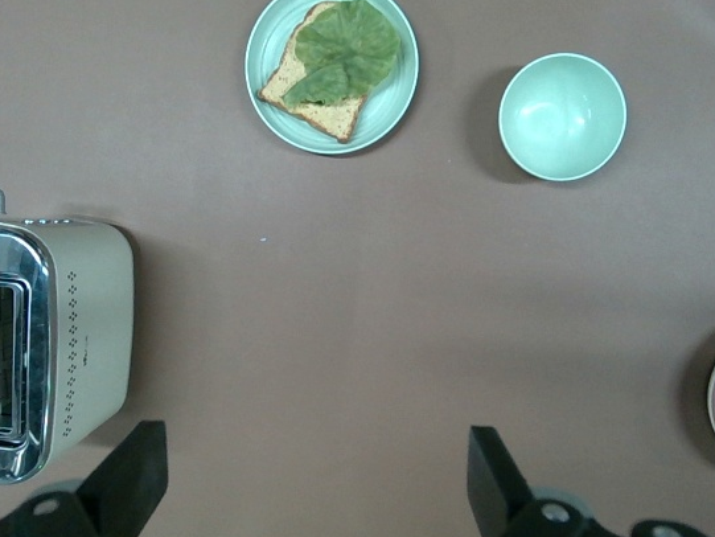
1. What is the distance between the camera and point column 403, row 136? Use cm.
60.6 centimeters.
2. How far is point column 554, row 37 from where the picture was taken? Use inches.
23.1 inches.
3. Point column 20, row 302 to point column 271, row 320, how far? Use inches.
10.6 inches.
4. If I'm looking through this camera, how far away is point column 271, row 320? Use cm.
63.5 centimeters.
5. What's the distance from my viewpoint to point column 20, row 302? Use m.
0.461 meters.
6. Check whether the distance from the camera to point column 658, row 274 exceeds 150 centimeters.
Nope.
